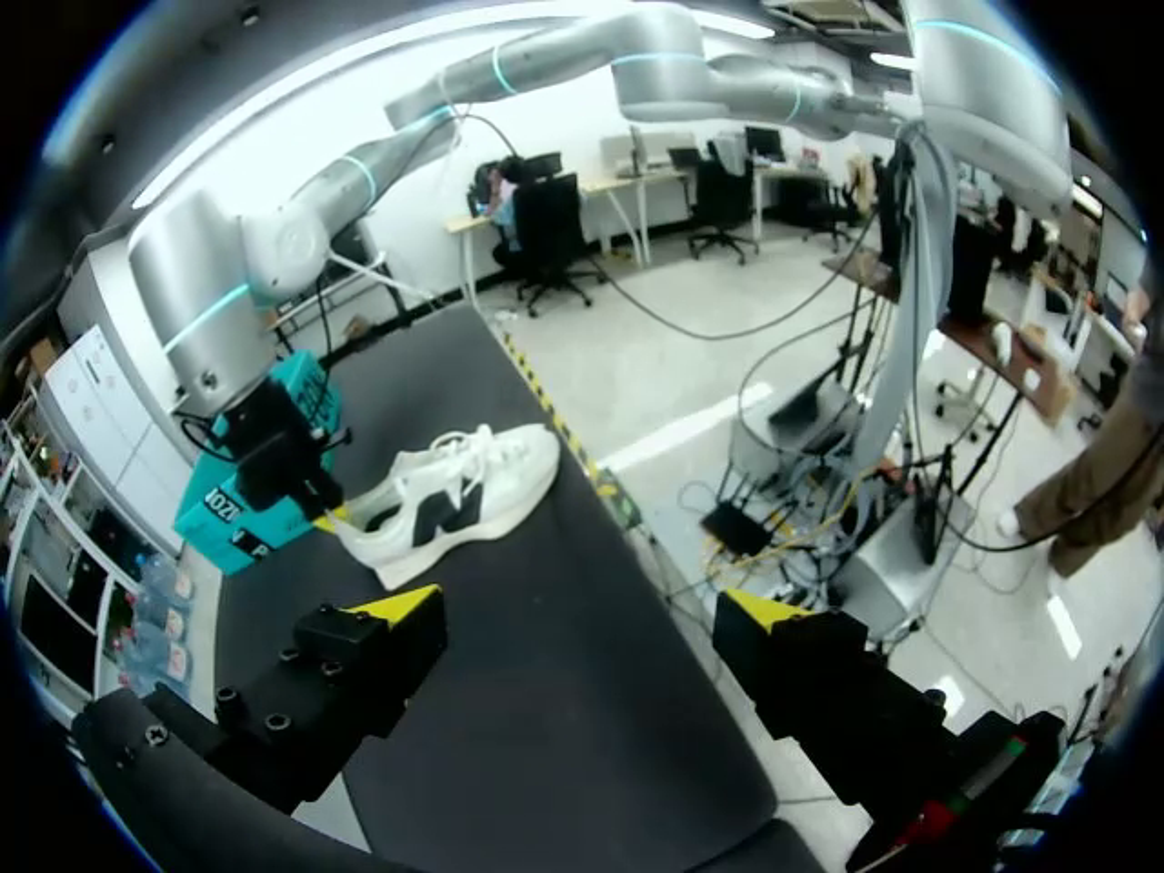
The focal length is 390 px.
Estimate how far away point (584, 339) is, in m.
2.236
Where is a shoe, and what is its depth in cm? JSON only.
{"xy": [459, 491], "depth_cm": 41.1}
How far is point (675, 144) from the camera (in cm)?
277.9
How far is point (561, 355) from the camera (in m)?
2.146
